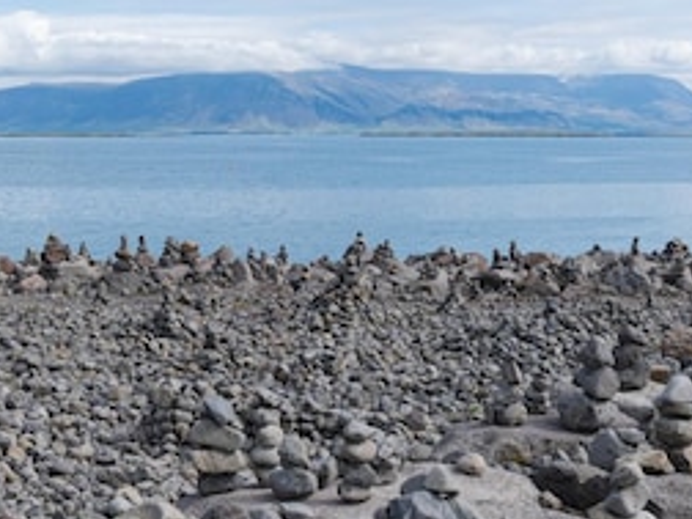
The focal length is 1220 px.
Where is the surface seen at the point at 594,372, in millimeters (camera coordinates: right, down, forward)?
(2159, 987, 11006)

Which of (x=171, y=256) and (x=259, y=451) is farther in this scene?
(x=171, y=256)

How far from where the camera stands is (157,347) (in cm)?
1818

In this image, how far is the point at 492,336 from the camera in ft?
66.5

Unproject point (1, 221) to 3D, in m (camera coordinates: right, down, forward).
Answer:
(-17.28, -1.91, 60.08)

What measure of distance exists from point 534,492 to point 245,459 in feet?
8.47

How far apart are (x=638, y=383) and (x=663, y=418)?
2869mm

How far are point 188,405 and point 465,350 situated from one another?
5746mm

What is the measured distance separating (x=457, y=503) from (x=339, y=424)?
642 centimetres

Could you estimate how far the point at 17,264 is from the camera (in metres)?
26.3

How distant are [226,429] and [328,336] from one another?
993 centimetres

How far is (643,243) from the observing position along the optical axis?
51723 mm

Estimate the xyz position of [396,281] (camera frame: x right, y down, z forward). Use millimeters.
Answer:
(1000, 447, 24968)

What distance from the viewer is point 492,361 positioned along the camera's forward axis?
1868cm

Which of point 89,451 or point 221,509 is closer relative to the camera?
point 221,509

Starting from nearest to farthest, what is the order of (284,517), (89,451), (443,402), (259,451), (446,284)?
1. (284,517)
2. (259,451)
3. (89,451)
4. (443,402)
5. (446,284)

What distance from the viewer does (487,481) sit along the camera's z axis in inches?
353

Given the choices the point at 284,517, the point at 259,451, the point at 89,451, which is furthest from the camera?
the point at 89,451

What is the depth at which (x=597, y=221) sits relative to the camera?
62.1m

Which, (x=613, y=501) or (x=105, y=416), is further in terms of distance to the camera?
(x=105, y=416)

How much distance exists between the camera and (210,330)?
62.6 feet

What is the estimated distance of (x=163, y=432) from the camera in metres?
14.5

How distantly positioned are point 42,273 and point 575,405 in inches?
634
